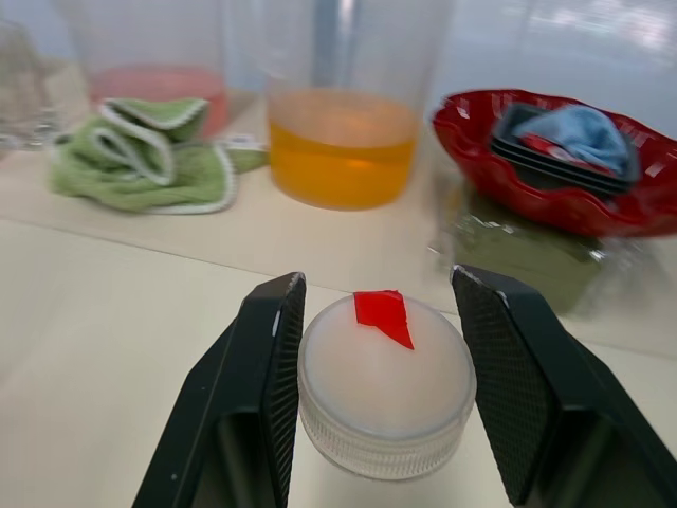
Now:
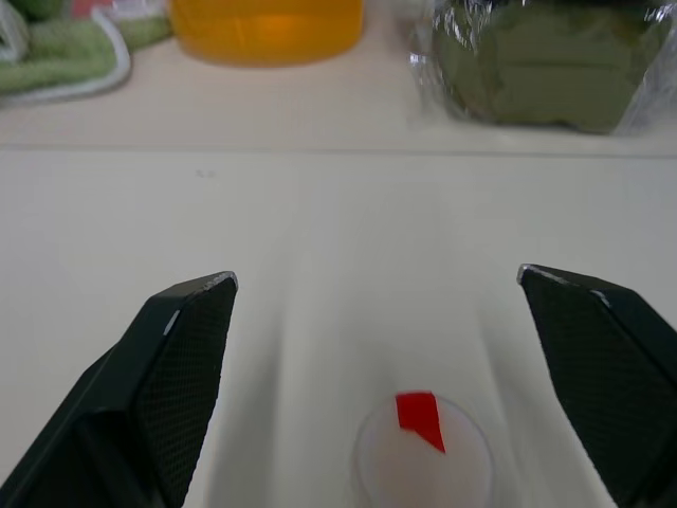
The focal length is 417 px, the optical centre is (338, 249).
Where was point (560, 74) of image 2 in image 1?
[531, 275]
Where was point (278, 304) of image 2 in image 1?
hidden
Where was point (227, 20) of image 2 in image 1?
[312, 180]
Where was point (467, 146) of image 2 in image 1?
hidden
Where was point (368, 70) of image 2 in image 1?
[405, 222]
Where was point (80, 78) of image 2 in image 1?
[203, 201]
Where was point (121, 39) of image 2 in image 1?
[231, 168]
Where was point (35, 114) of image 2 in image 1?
[169, 222]
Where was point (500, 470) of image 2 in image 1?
out of view
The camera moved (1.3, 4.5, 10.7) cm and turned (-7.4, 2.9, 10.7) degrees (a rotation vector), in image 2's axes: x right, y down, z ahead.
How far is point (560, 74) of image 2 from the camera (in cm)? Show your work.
Same point in image 1: (531, 275)
Lens distortion: small
With the camera's turn undone = (531, 275) rotated by (7.4, -2.9, -10.7) degrees = (504, 188)
Shift in y = 188 - 74 = 114 px
Pixels from centre = 188 - 249 = -61 px
Depth = (focal length * move down - pixels from centre * move ahead) / shift = (417 * 4.5 - (-61) * 10.7) / 114 = (1876.5 - (-652.7)) / 114 = 2529.2 / 114 = 22.2 cm
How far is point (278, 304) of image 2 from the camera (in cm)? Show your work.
Same point in image 1: hidden, so can't triangulate
Depth by eye: about 16.0 cm
